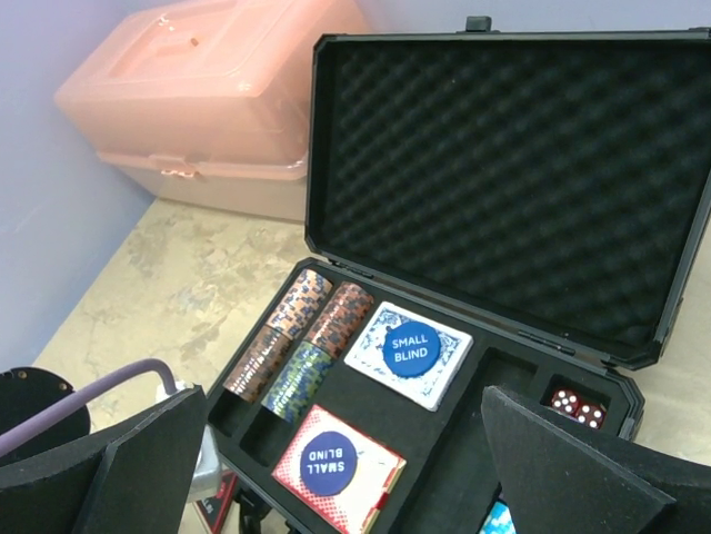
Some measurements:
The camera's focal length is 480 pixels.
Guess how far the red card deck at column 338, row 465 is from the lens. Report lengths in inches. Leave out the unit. 14.2
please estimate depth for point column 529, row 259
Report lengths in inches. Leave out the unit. 14.8
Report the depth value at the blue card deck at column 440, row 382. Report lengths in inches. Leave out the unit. 14.6
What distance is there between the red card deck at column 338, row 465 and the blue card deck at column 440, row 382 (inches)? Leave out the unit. 3.9
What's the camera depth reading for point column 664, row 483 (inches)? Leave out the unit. 2.5
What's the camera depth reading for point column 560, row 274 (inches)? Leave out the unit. 14.3
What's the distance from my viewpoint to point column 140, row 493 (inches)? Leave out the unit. 3.7
